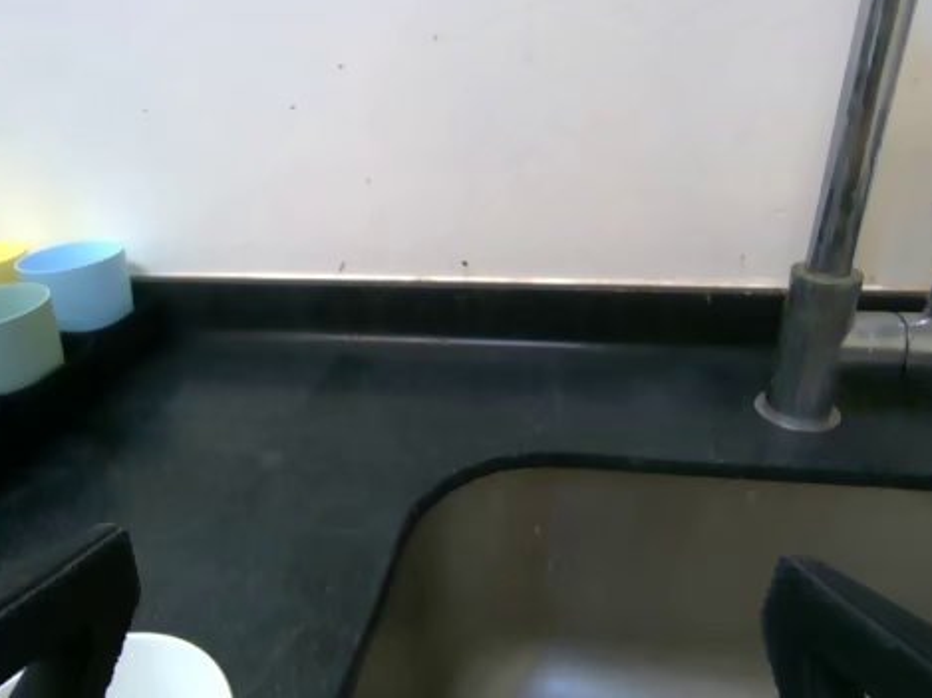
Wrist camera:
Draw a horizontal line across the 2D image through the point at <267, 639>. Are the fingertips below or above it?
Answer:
Above.
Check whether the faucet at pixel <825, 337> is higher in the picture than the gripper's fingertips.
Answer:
Yes.
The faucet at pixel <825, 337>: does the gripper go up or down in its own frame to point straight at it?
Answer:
Down.
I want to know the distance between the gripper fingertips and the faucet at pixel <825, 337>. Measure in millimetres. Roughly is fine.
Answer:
355 mm.
